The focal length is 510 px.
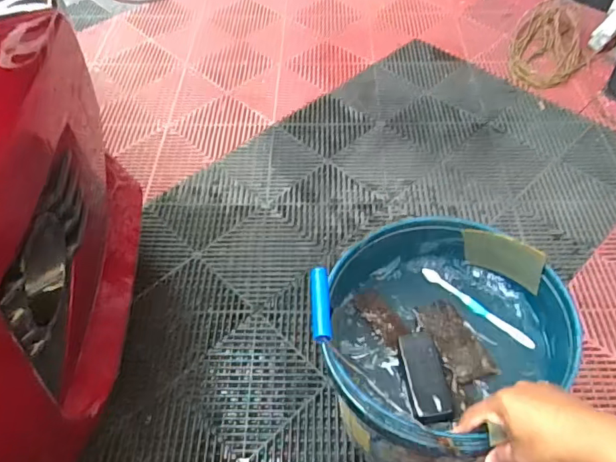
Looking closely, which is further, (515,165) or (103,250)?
(515,165)

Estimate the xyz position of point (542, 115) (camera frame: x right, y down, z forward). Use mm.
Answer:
(670, -331, 1432)

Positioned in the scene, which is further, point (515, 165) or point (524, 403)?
point (515, 165)

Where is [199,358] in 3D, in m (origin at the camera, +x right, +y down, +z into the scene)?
(-0.201, 0.236, 0.954)

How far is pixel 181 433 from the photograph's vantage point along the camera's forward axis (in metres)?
0.869

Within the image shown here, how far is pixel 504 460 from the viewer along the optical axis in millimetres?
510

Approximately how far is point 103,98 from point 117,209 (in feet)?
2.554

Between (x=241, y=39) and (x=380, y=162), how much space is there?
2.362ft

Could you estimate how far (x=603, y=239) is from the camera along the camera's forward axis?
1141 millimetres

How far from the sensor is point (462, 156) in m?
1.299

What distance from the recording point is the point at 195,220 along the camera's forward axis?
1177mm

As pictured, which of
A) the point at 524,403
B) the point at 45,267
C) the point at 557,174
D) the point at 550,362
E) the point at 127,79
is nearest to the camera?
the point at 524,403

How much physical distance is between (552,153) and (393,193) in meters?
0.478

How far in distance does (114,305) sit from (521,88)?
1323 millimetres

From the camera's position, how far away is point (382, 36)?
1.728 metres

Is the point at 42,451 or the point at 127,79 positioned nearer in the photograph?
the point at 42,451

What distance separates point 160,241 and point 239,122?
1.442 feet

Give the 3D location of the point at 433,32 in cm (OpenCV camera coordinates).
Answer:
(43.7, -68.8, 175.1)

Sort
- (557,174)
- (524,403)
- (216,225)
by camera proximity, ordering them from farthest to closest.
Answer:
(557,174) > (216,225) > (524,403)

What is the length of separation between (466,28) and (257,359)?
1.418 meters

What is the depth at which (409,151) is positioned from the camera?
1.321m

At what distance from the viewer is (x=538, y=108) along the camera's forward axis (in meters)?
1.453

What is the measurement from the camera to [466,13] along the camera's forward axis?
1.839 meters
